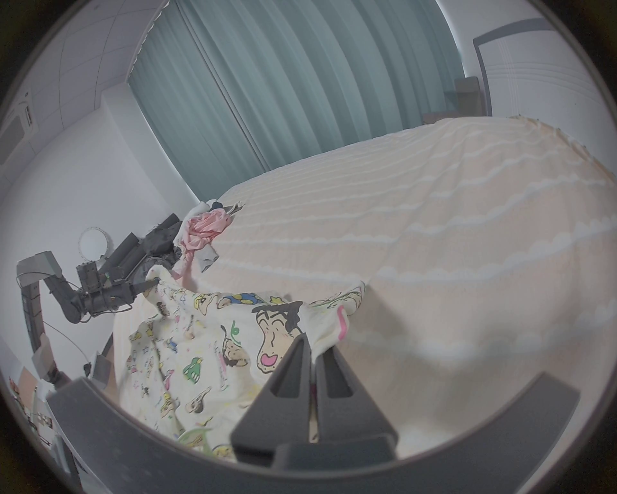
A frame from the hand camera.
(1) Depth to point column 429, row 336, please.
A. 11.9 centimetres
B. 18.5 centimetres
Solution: A
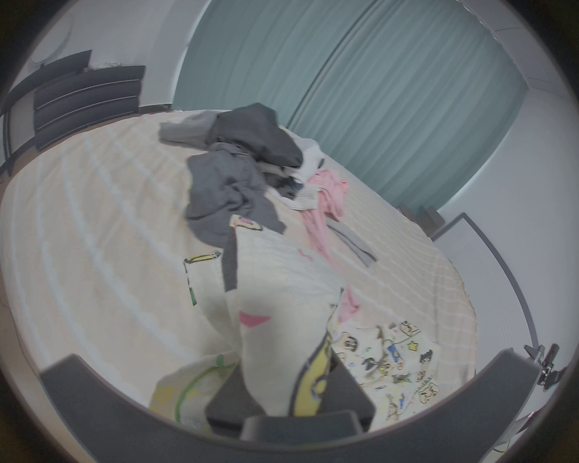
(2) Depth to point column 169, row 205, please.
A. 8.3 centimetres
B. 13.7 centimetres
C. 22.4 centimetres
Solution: C
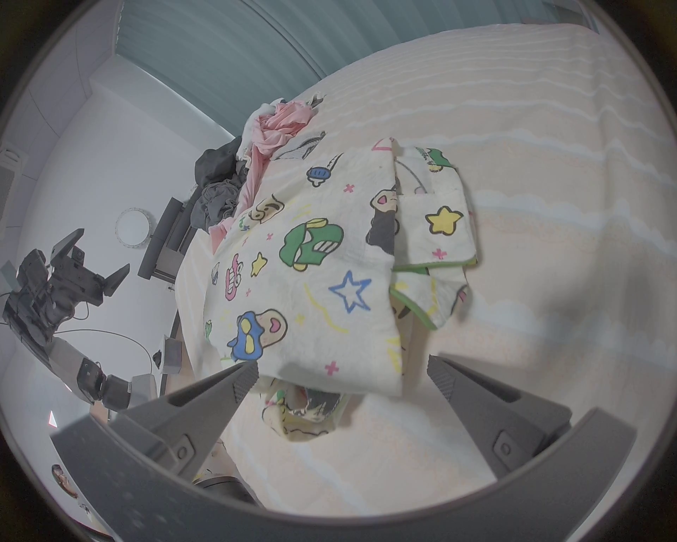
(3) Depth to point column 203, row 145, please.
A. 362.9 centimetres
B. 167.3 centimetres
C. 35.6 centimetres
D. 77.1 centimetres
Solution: B
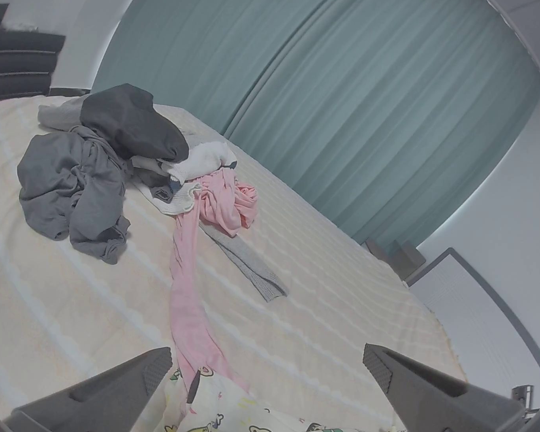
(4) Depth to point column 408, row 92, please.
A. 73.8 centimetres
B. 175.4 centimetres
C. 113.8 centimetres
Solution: C
